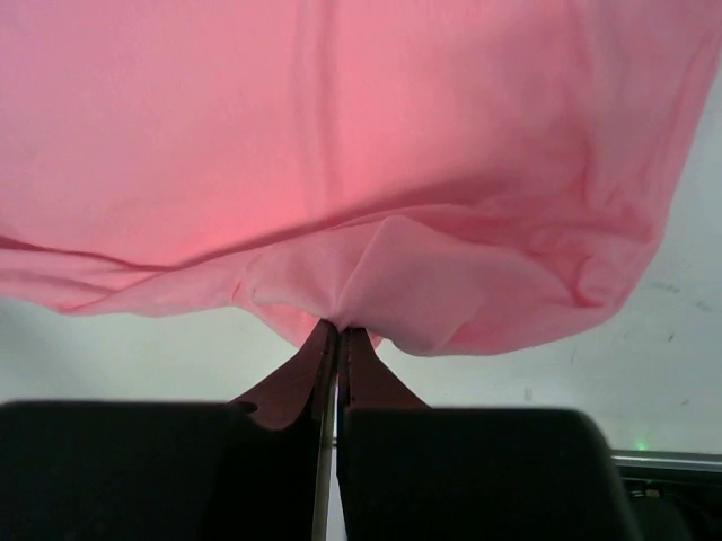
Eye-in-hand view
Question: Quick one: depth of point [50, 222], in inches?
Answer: 13.3 inches

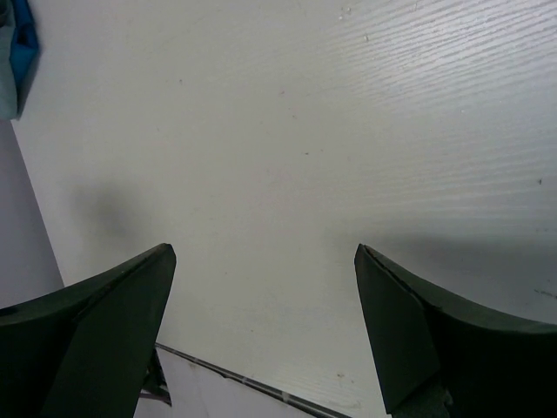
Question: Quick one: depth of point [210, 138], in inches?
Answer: 13.3 inches

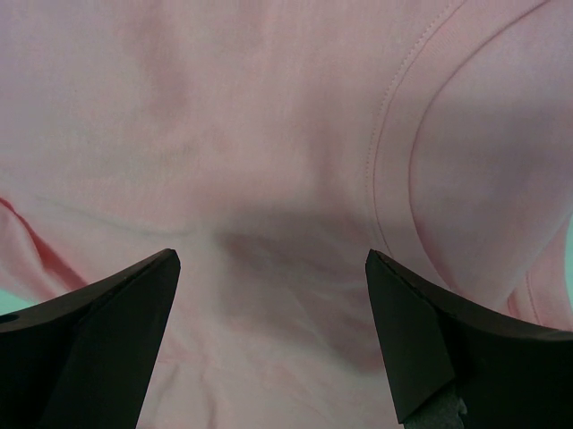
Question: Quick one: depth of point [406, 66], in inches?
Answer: 5.5 inches

